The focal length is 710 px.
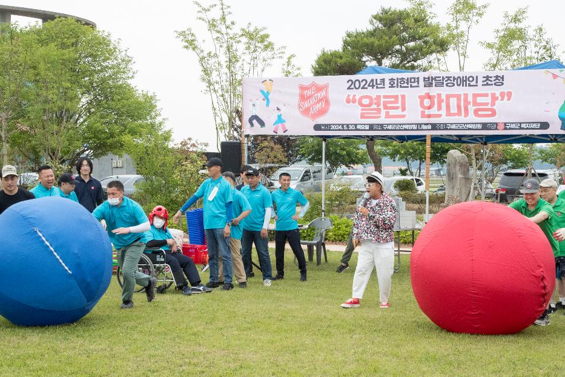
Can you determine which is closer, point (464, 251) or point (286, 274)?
point (464, 251)

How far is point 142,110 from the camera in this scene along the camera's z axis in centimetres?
4384

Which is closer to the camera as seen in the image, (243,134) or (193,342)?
(193,342)

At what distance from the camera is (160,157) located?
20621 millimetres

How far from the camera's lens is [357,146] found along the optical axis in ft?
141

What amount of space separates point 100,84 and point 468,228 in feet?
126

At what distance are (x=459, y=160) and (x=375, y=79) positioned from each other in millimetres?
14403

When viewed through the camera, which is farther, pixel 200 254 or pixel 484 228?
pixel 200 254

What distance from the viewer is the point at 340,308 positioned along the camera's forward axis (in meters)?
9.44

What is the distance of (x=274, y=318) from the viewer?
871 centimetres

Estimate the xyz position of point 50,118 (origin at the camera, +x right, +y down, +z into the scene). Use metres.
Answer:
(-11.47, -3.46, 35.54)

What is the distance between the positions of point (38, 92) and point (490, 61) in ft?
64.7

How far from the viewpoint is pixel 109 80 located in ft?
142

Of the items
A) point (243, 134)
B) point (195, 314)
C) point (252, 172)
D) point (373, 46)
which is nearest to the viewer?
point (195, 314)

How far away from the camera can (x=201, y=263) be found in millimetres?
12914

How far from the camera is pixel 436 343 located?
7.21 meters

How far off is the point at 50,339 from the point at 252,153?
26997mm

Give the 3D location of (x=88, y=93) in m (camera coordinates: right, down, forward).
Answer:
(-11.56, -5.70, 42.81)

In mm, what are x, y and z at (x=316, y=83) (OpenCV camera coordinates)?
(681, -2108, 14283)

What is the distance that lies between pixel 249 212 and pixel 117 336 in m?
3.90

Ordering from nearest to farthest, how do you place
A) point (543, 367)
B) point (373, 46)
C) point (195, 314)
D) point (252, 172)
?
point (543, 367), point (195, 314), point (252, 172), point (373, 46)

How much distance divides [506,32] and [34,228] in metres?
22.6

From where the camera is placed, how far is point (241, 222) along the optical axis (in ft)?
39.3
